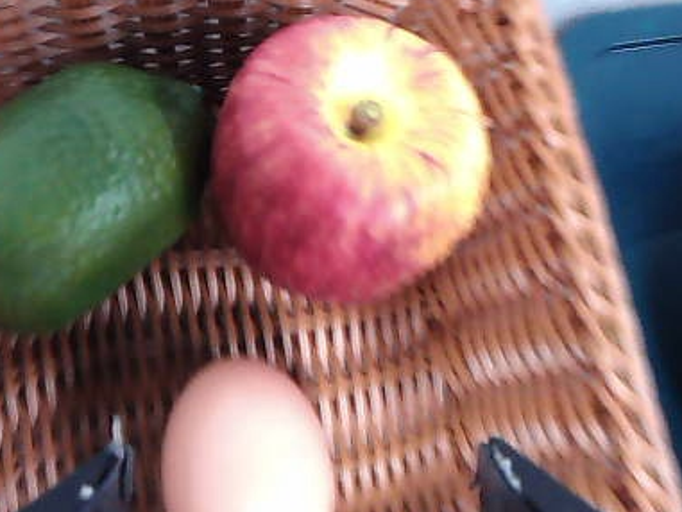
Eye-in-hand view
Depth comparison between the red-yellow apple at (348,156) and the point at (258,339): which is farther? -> the point at (258,339)
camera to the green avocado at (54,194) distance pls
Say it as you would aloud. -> seven inches
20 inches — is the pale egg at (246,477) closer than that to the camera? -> yes
